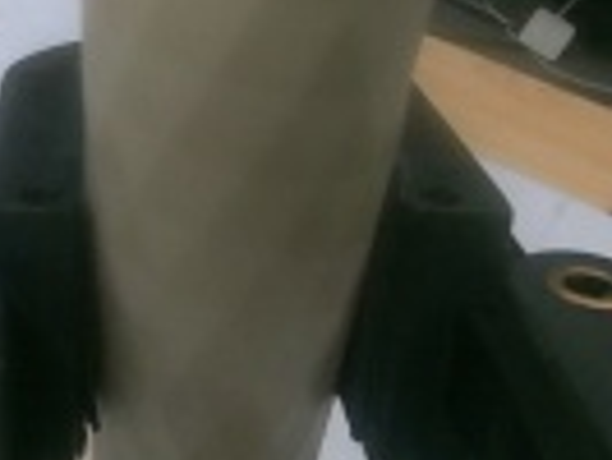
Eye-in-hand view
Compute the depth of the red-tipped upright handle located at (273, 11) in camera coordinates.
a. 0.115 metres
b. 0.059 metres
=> b
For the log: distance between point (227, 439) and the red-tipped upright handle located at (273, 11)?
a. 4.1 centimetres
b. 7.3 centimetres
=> a
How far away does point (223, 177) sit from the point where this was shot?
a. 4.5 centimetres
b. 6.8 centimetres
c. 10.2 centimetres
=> b
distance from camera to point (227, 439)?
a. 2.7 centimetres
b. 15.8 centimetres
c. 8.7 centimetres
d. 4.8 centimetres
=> c
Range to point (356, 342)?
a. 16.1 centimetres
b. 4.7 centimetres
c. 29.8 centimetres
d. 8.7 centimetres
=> d
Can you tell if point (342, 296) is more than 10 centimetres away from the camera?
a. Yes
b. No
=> b
